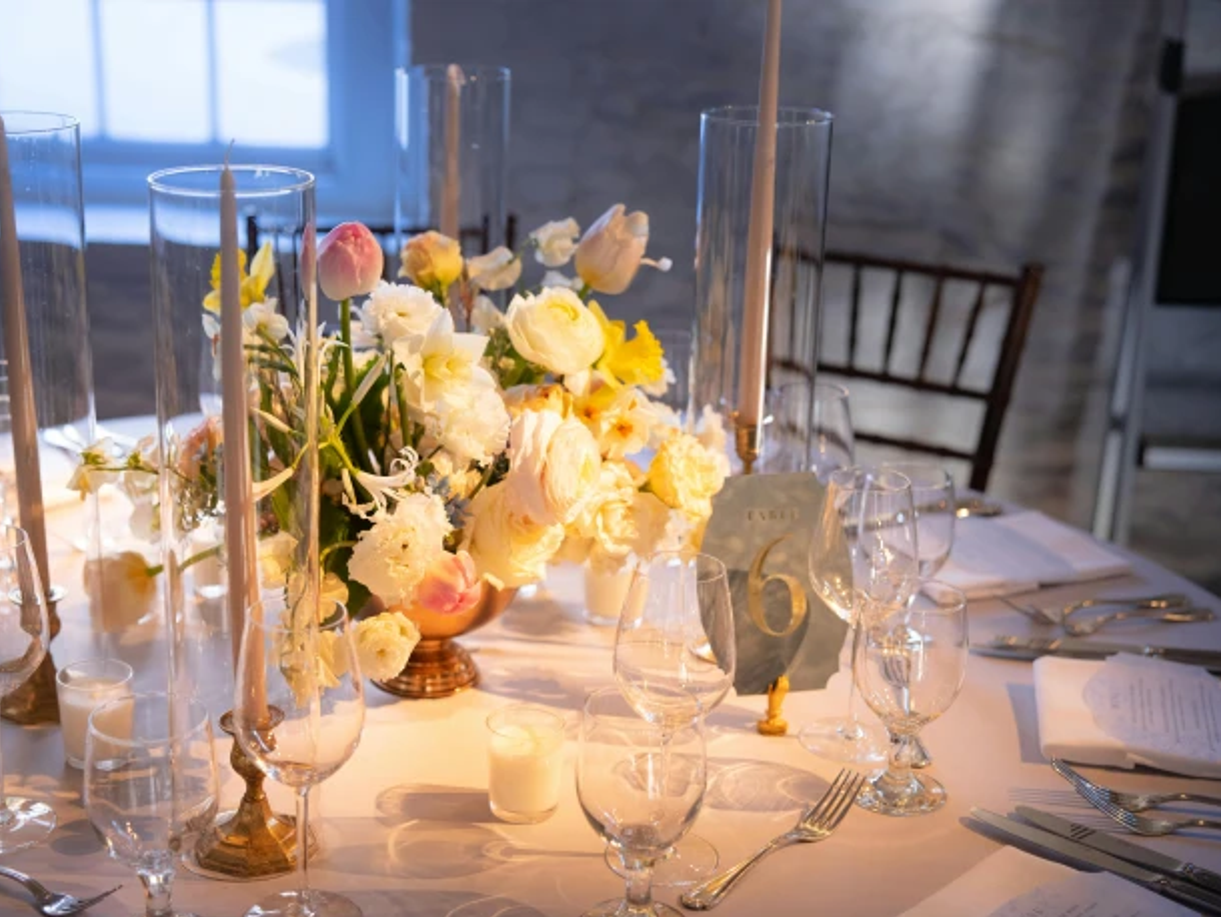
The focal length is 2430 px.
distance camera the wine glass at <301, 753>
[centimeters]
Roughly 138 centimeters.
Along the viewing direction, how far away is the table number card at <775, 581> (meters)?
Roughly 1.65 meters.
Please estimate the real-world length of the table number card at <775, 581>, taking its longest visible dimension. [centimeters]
Roughly 15 centimeters.
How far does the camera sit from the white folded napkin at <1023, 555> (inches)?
Roughly 74 inches.
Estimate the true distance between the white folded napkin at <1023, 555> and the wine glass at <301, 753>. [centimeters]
Roughly 74 centimeters.
